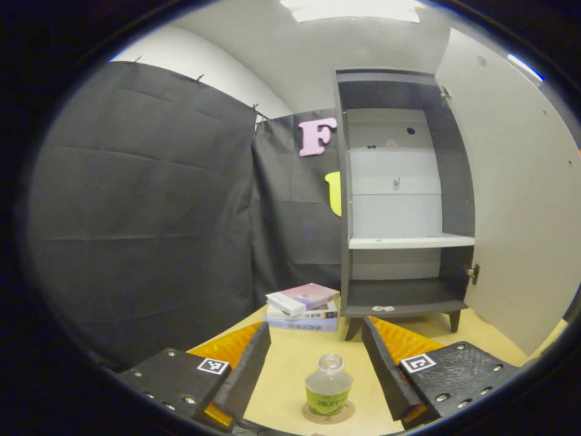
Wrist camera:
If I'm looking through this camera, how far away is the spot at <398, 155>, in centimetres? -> Roughly 63.4 cm.
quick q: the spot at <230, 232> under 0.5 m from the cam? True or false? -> false
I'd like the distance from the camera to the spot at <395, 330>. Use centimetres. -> The spot at <395, 330> sits about 9.8 cm away.
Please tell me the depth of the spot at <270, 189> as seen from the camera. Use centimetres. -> It's 114.8 cm away.
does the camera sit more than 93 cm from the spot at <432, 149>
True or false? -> false
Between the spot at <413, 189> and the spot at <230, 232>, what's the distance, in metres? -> Somewhere around 0.923 m.
